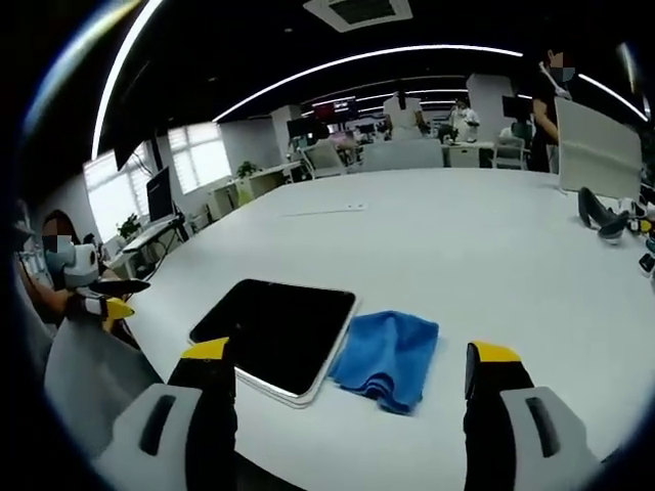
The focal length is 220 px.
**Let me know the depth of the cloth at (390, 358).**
16.3 cm

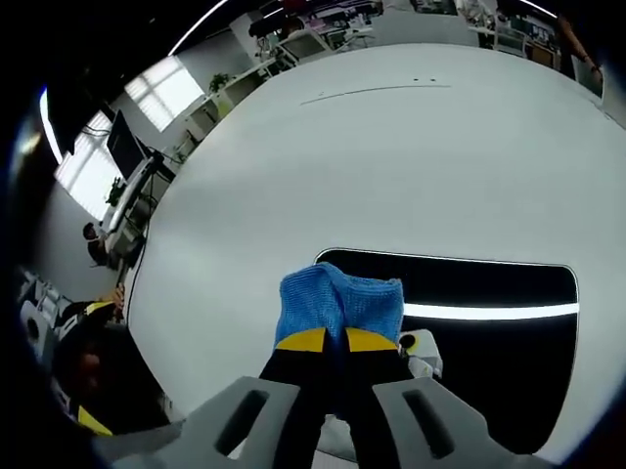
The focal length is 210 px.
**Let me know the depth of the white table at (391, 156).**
19.9 cm

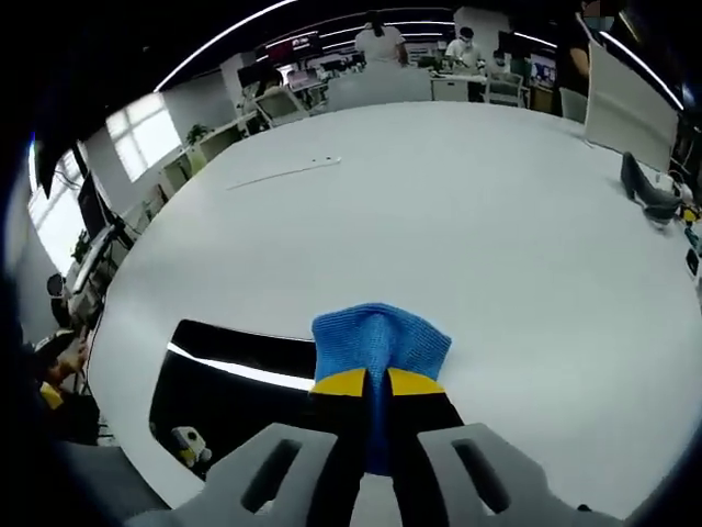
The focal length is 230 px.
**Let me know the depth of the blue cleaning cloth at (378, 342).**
11.0 cm

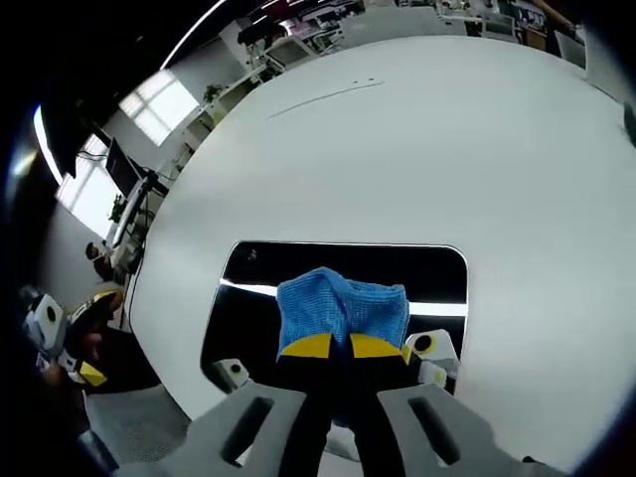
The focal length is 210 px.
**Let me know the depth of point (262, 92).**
66.1 cm

